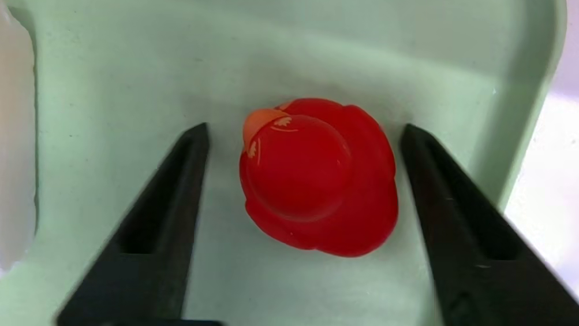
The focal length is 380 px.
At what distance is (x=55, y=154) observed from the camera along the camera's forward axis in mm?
128

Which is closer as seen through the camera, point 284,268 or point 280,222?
point 280,222

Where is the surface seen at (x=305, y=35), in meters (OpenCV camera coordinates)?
(0.005, -0.043, 0.126)

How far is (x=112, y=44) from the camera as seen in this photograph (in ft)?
0.404

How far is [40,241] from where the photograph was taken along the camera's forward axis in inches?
5.19

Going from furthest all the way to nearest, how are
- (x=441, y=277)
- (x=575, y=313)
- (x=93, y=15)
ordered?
(x=93, y=15)
(x=441, y=277)
(x=575, y=313)

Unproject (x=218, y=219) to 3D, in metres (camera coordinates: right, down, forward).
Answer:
(-0.026, 0.020, 0.134)

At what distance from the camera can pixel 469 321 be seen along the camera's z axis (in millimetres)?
86

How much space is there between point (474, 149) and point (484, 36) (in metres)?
0.038

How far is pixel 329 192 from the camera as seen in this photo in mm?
99

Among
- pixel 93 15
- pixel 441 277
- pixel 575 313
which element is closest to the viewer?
pixel 575 313

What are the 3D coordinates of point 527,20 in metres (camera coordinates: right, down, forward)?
(0.077, -0.046, 0.125)

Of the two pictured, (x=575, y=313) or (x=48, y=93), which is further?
(x=48, y=93)

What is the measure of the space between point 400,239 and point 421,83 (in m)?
0.056

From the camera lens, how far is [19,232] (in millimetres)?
118

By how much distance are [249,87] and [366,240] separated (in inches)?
2.46

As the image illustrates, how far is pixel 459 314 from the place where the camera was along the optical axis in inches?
3.57

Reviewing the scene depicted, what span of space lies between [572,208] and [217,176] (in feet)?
0.429

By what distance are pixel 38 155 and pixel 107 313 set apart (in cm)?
8.6

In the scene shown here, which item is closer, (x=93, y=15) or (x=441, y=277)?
(x=441, y=277)

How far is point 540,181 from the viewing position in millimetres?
141

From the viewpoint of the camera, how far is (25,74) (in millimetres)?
116

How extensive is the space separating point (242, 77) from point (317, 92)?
26mm
